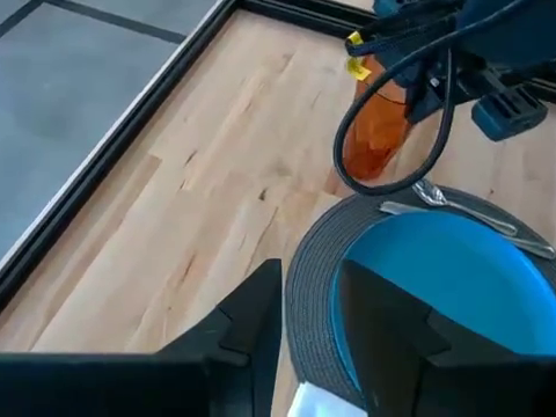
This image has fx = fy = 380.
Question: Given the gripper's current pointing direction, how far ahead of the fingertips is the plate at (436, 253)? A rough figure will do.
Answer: Approx. 34 centimetres.

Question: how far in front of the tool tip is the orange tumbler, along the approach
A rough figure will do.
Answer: Looks like 37 centimetres.

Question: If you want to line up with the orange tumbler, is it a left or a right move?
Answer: Right for the orange tumbler.

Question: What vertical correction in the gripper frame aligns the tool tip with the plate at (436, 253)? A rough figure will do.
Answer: Shift 16 centimetres down.

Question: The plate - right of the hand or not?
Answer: yes

